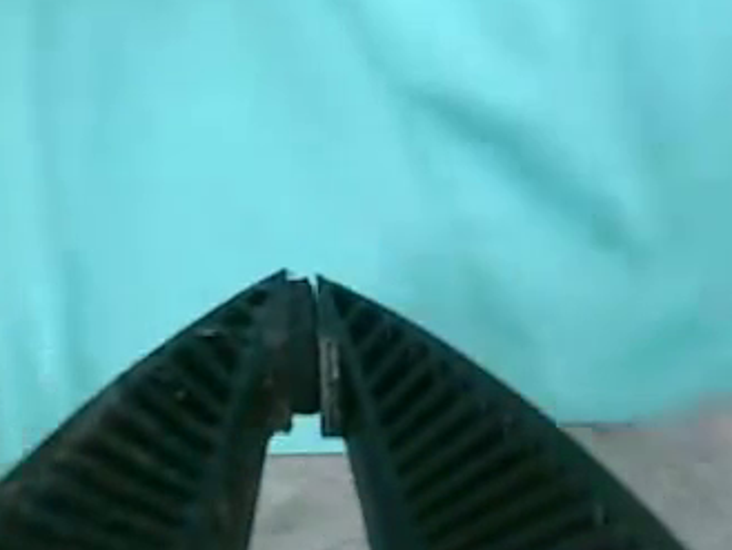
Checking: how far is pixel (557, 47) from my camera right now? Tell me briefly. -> Maybe 0.206 meters.
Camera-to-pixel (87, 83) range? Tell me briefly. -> 0.189 meters, roughly.
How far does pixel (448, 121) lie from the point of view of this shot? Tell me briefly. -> 0.207 meters or so.
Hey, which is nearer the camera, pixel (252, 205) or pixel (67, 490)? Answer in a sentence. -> Pretty sure it's pixel (67, 490).
